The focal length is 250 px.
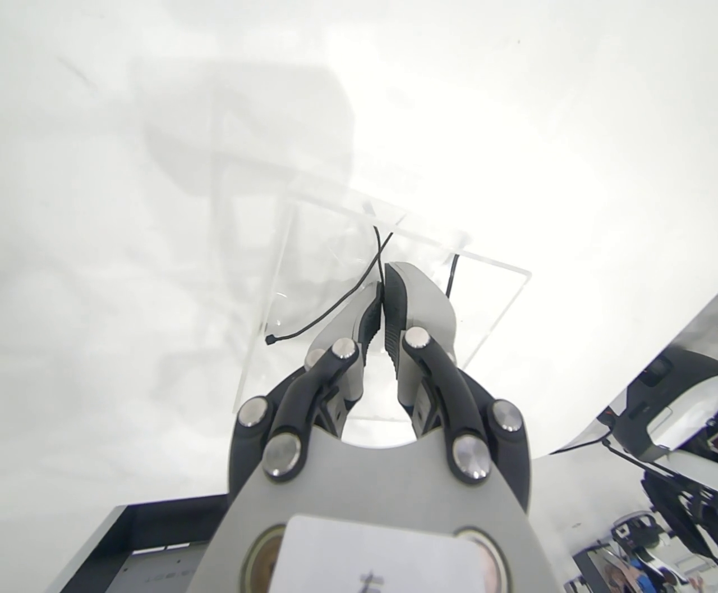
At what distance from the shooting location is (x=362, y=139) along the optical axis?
9.6 cm

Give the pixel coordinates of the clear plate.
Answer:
[488, 292]

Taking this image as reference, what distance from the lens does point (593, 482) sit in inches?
97.56

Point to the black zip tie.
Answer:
(356, 288)

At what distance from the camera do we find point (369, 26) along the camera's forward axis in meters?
0.081

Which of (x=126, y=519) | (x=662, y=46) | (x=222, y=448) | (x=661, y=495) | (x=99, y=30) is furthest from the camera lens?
(x=661, y=495)

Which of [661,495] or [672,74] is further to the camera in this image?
[661,495]

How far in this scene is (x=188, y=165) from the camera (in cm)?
9.0

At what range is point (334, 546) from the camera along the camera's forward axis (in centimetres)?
4.5

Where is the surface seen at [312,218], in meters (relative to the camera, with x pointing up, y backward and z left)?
(0.025, -0.107, 0.029)

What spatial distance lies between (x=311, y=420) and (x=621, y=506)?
15.173 ft

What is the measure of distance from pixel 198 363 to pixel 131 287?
5.0 cm

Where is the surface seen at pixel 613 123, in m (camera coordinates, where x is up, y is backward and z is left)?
(0.069, -0.112, -0.104)

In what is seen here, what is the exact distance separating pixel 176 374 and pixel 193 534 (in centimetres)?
62.5

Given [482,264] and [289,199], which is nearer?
[289,199]

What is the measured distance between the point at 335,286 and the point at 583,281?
156mm

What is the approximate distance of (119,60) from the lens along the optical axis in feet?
0.241

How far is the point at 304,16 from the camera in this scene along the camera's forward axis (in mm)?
77

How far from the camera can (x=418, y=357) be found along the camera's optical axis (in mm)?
72
